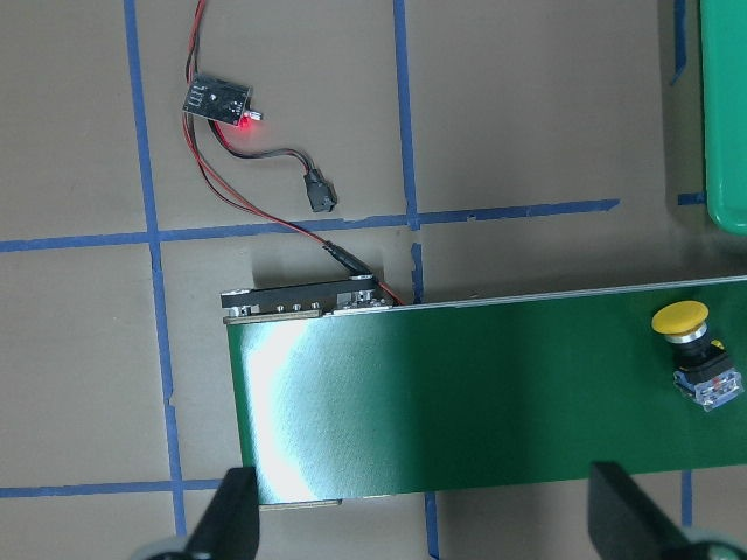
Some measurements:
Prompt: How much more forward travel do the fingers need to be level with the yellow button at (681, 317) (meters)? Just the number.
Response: 0.252

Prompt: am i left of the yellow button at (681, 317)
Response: Yep.

